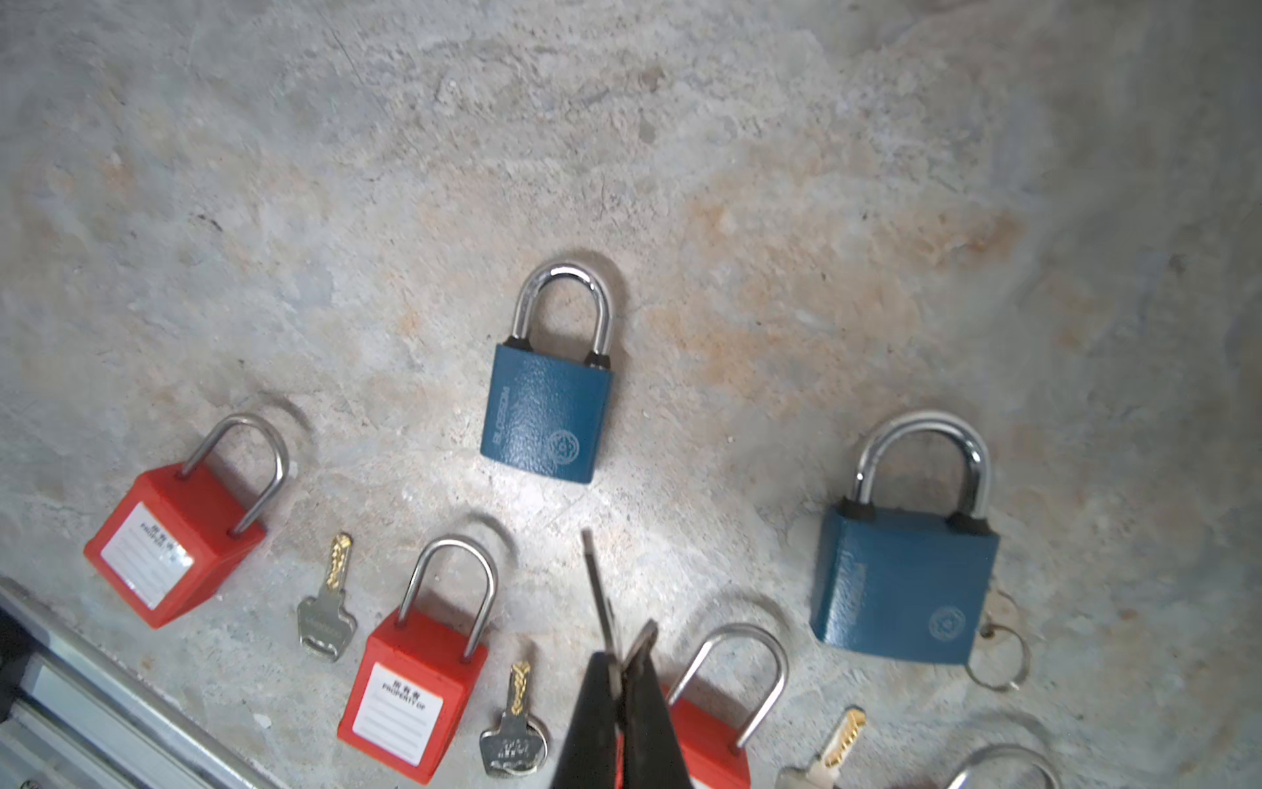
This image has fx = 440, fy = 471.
What distance is the small blue metal padlock from the camera at? 5.3 inches
The small blue metal padlock less wide than 3.1 inches? (yes/no) yes
